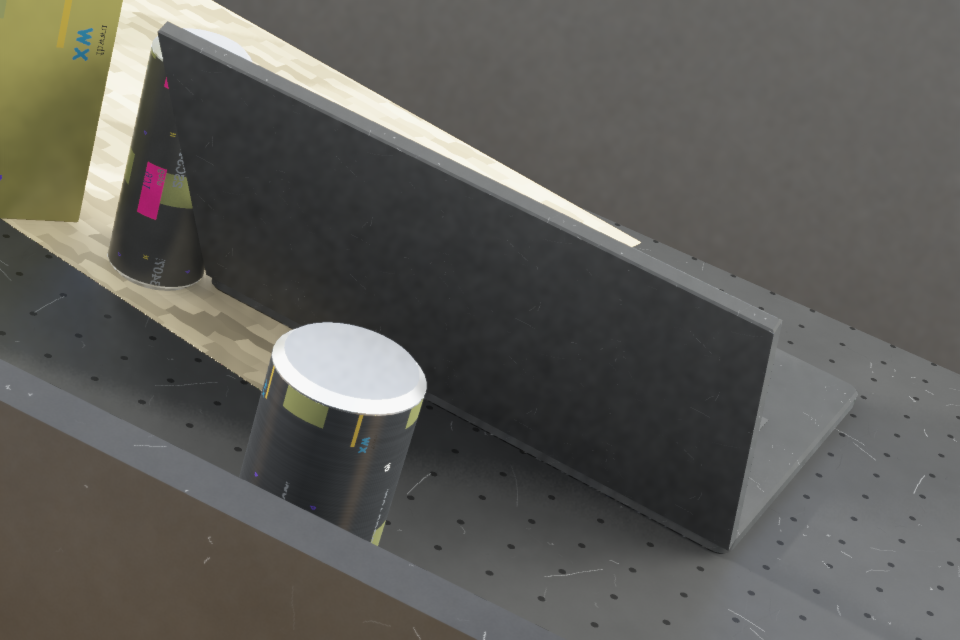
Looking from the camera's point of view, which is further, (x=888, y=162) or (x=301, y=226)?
(x=888, y=162)

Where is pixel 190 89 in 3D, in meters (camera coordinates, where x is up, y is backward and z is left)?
(0.110, -0.974, 0.138)

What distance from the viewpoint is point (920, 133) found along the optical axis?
62.20 inches

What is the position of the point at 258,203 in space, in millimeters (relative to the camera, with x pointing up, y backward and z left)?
(58, -1021, 110)

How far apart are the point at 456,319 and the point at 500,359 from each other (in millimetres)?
30

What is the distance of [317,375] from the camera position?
2.735 feet

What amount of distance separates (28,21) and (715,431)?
0.418 m

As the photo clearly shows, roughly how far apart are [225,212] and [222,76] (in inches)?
4.55

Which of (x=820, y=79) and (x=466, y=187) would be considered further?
(x=820, y=79)

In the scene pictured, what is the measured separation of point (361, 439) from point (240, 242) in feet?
0.847

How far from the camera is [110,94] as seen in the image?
1291mm

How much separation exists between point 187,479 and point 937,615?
518 mm

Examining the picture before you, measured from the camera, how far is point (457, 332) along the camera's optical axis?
1.007 meters

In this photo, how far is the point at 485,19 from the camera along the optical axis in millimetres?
1687

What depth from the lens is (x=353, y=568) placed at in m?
0.627

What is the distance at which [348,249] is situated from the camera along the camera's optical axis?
1.005 m

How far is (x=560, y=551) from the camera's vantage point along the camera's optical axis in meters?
0.992

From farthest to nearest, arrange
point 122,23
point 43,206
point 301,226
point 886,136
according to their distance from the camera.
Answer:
point 886,136
point 122,23
point 43,206
point 301,226

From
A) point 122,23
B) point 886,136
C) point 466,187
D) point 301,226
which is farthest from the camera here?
point 886,136

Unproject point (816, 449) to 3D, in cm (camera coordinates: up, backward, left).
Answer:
(-7.2, -114.0, -18.7)

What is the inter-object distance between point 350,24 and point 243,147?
76.9 cm

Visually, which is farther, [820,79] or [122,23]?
[820,79]

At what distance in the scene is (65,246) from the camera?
1113mm
